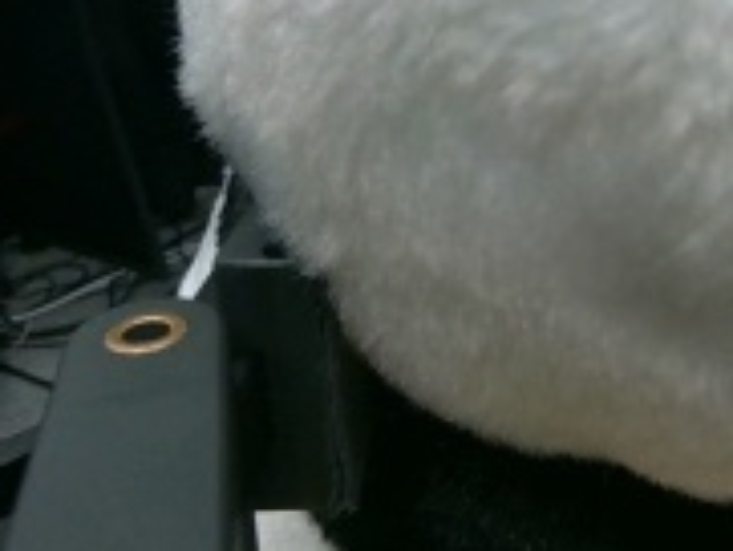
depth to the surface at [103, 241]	1.92 metres
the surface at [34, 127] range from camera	1.85 metres
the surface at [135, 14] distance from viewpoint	1.87 metres
